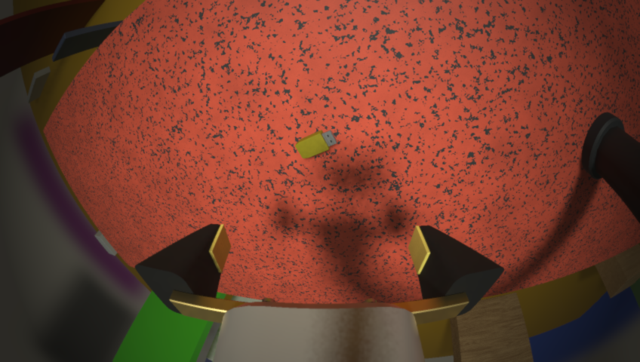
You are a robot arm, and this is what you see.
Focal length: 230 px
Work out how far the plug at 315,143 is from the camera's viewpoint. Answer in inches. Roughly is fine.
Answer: 9in
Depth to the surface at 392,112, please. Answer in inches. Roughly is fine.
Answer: 8in
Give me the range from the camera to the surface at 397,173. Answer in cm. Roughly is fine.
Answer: 23cm
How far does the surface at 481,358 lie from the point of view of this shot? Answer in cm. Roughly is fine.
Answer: 124cm
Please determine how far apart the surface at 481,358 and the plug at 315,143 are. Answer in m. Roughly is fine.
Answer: 2.30m
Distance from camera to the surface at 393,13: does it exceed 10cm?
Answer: Yes
